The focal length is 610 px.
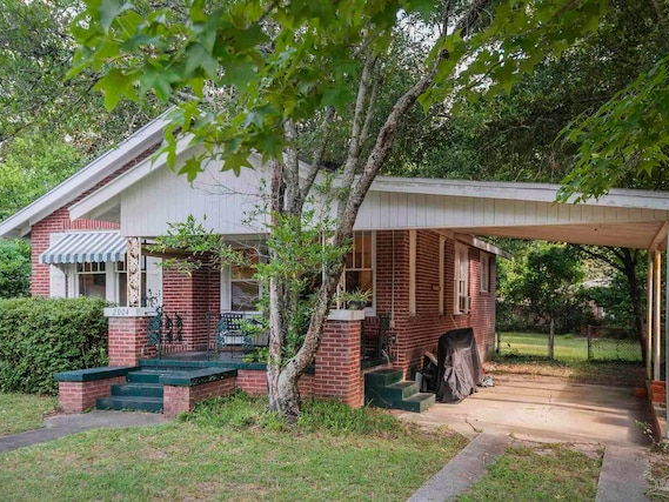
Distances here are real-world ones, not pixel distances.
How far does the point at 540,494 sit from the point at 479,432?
261 centimetres

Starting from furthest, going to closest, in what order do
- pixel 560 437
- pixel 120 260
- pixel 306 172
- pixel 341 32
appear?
pixel 120 260
pixel 306 172
pixel 560 437
pixel 341 32

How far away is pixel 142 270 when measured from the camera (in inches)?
534

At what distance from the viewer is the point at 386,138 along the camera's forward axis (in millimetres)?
7495

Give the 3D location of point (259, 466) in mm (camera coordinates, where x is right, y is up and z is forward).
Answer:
(-770, -2204, 6227)

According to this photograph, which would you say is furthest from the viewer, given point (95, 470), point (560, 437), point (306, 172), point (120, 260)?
point (120, 260)

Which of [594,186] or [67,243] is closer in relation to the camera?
[594,186]

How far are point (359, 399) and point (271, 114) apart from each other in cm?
682

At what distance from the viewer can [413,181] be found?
8.87 m

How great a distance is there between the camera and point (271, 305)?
8571mm

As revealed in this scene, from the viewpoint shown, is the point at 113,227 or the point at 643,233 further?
the point at 113,227

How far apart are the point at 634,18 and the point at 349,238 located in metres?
5.94

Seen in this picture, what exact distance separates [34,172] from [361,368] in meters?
19.0

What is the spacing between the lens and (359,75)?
376 inches

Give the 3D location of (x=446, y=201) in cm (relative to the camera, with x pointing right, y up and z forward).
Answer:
(167, 74, 911)

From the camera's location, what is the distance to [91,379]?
31.0 ft

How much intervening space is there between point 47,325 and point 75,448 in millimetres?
4612

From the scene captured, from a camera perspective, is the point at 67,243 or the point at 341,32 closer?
the point at 341,32

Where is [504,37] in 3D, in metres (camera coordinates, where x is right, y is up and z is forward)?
(1.34, 1.68, 4.78)

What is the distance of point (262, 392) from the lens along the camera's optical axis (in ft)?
31.4

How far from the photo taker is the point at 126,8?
100 inches

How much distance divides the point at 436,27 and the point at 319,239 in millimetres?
4426

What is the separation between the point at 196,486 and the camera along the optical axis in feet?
18.4
